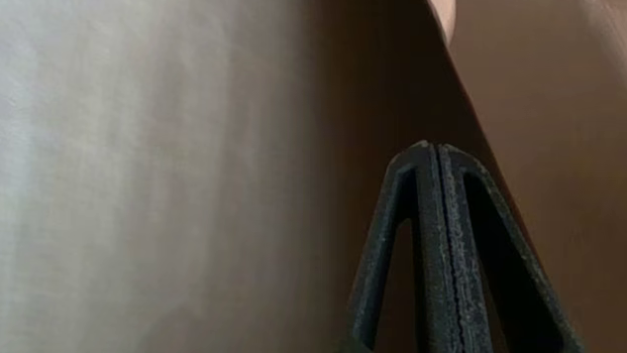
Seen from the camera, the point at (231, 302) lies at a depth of 19.8 cm.
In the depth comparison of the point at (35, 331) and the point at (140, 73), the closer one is the point at (35, 331).
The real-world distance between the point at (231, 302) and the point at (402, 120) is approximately 11.7 cm.
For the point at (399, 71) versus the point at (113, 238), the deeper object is the point at (399, 71).
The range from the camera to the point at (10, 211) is 15.3 cm.
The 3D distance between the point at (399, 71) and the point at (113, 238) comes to 15.0 cm.
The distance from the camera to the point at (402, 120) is 27.5 cm.
